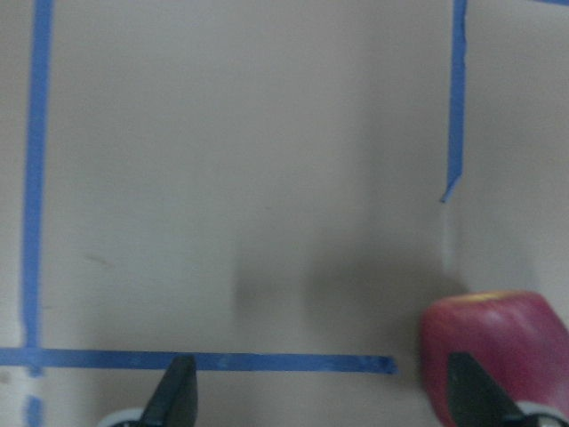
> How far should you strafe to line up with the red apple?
right: 96 mm
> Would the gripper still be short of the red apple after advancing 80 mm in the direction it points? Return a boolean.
false
